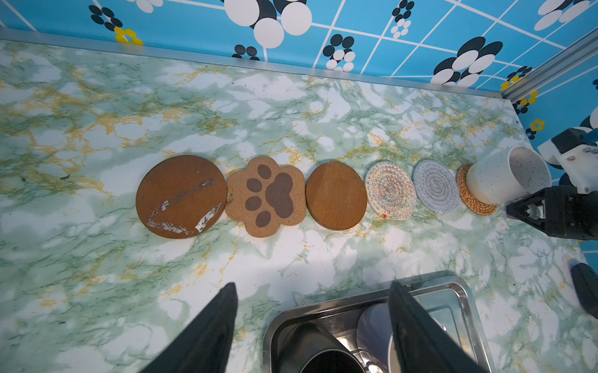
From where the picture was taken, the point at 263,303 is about 284 millimeters away.
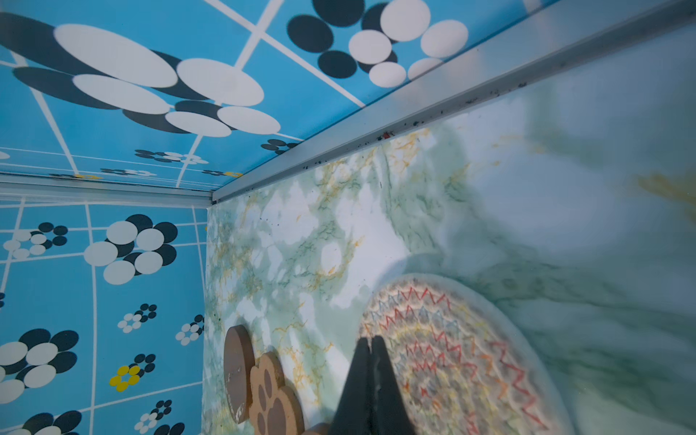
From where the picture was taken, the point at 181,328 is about 578 millimeters away.
